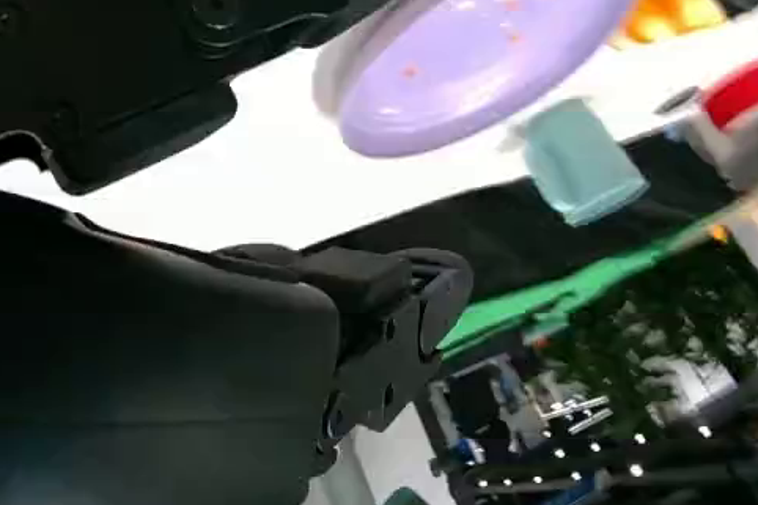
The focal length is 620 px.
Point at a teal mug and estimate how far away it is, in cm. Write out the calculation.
Location: (576, 164)
Edges: (540, 192), (610, 137)
Apparent size = sqrt((610 - 540)^2 + (192 - 137)^2) = 89 px
True size ≈ 8.4 cm
Distance = focal length * true size / apparent size = 620 * 8.4 / 89 = 58.5 cm
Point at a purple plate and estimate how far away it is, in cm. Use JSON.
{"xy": [485, 44], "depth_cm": 39.7}
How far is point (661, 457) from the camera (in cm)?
432.6
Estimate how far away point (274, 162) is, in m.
0.426
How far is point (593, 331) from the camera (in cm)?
417.9
